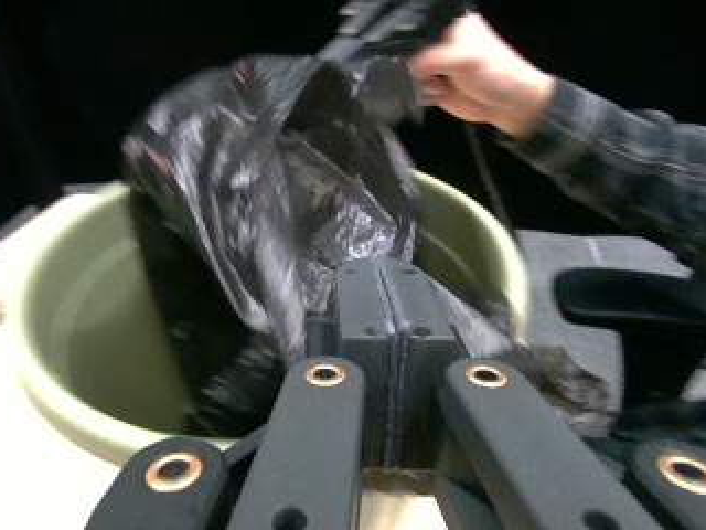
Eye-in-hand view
the black chair at (682, 308) camera range: 508 mm
d(the black chair at (682, 308), point (579, 288)): 100 mm
depth of the bin at (76, 321): 222 mm
point (426, 244) distance to camera: 279 mm
